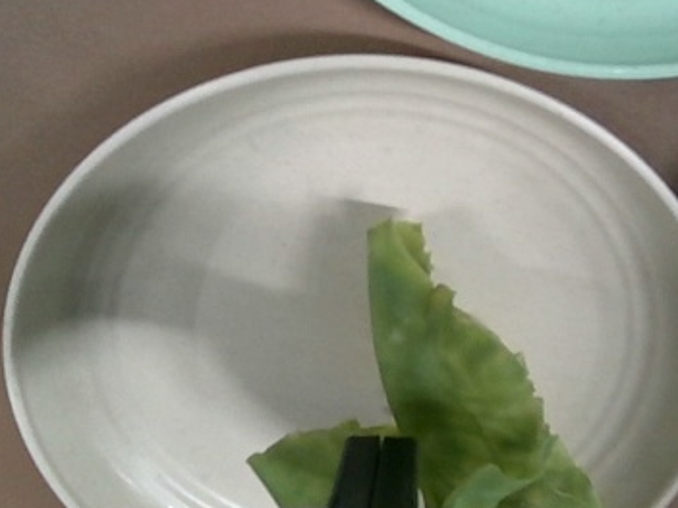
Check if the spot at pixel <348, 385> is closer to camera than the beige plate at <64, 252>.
nope
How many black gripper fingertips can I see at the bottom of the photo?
There are two black fingertips.
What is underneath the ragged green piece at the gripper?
A white plate
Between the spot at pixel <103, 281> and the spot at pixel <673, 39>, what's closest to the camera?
the spot at pixel <673, 39>
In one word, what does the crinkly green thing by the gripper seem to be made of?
Lettuce
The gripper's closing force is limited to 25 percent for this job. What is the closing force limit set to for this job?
25 percent
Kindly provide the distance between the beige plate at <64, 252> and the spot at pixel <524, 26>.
5.0 inches
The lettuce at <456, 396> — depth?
6.6 inches
